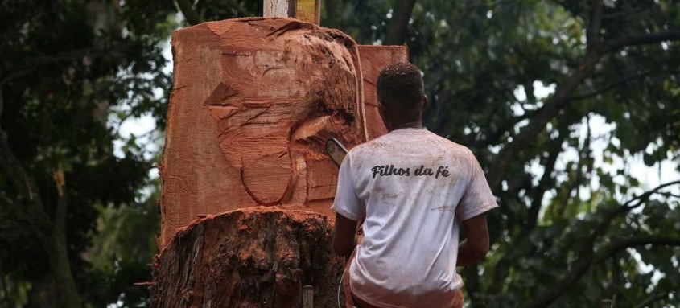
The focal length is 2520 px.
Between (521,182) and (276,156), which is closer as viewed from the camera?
(276,156)

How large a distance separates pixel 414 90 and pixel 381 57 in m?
4.69

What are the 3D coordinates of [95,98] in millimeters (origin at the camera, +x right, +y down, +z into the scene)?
(-2253, -511, 23234)

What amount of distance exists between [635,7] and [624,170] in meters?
2.01

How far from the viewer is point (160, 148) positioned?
3123 cm

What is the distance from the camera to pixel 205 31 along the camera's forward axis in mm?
12008

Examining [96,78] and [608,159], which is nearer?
[96,78]

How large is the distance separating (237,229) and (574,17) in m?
15.3

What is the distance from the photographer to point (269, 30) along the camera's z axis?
12.0 metres

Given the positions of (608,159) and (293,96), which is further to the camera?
(608,159)

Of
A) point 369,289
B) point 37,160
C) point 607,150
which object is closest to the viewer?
point 369,289

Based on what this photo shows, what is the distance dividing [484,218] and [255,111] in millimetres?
2978

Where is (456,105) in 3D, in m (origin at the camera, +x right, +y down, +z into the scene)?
(1.18, -0.49, 25.50)

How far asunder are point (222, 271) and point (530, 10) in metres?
21.3

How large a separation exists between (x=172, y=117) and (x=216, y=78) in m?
0.31

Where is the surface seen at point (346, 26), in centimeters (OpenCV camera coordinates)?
(6, -126, 2508)

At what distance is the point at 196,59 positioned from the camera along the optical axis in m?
12.0

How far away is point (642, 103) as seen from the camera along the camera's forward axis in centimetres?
2517

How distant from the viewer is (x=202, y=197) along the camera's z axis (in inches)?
460

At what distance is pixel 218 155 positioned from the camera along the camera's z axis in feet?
38.5

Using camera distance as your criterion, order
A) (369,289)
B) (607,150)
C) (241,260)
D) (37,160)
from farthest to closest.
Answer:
(607,150)
(37,160)
(241,260)
(369,289)

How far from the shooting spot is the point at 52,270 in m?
21.0

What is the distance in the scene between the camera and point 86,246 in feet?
80.0
